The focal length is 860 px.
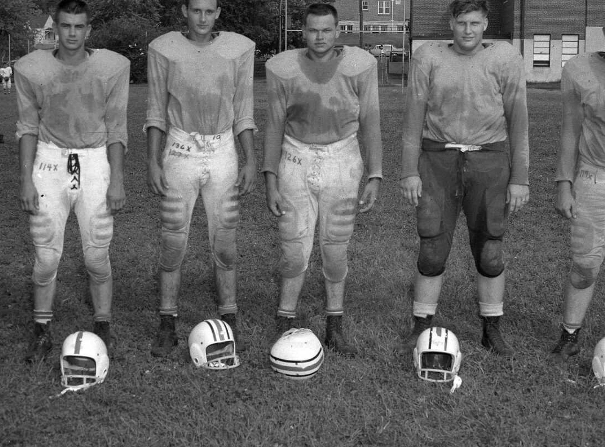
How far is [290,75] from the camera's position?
6178mm

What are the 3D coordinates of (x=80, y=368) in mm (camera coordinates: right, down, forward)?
(-1483, 964, 5739)

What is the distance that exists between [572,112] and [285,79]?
203 centimetres

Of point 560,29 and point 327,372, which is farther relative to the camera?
point 560,29

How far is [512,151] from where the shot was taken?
6.20 meters

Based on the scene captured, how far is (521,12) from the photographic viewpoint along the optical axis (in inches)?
2014

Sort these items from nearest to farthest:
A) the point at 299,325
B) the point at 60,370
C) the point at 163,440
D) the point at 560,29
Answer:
the point at 163,440 → the point at 60,370 → the point at 299,325 → the point at 560,29

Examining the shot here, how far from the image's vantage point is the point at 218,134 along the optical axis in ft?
20.5

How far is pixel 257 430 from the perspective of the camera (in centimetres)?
516

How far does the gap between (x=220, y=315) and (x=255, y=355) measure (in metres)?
0.50

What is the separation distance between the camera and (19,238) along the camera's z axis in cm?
1033

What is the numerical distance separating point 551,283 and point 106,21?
6312 centimetres

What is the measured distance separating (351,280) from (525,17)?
4610cm

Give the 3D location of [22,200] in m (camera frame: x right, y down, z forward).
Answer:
(-1.99, -0.16, 6.07)

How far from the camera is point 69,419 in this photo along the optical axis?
5301 mm

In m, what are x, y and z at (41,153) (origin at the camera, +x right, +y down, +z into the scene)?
(-1.85, -0.50, 6.05)

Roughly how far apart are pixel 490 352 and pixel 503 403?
0.89 meters

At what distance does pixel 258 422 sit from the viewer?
5249mm

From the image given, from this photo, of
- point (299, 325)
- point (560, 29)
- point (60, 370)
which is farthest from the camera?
point (560, 29)

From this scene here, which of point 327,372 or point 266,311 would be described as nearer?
point 327,372

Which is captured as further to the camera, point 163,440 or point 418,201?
point 418,201

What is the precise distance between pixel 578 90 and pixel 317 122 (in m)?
1.83

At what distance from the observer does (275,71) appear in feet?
20.4
